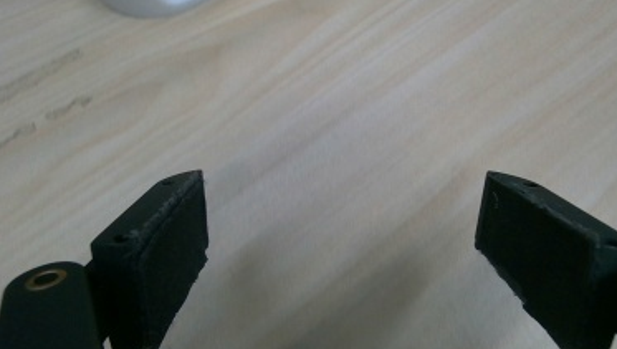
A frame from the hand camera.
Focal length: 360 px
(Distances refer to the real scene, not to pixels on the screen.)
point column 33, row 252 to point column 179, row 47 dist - 10 cm
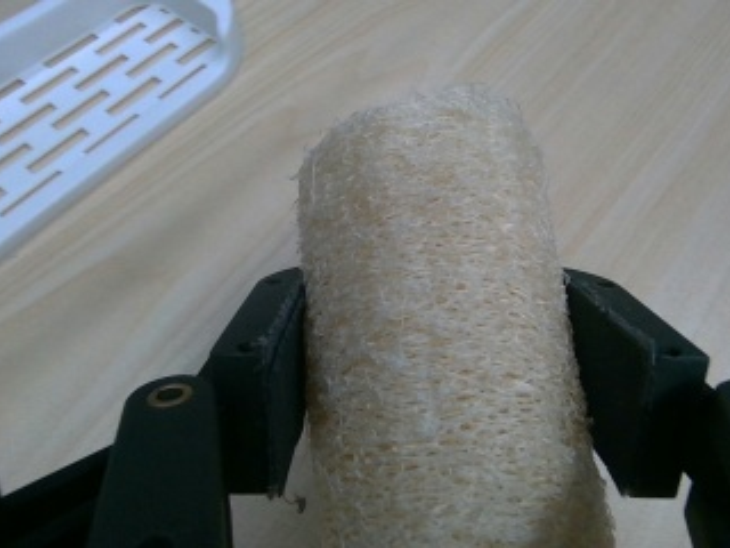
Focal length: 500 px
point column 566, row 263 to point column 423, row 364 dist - 11 cm
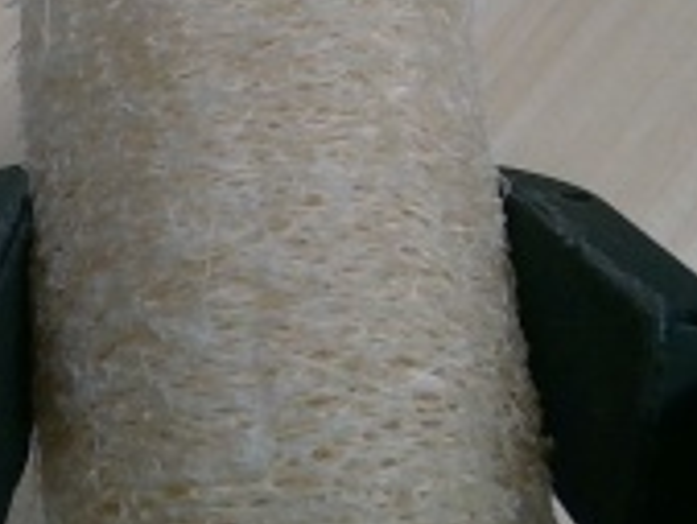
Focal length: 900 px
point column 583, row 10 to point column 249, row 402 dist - 15 cm
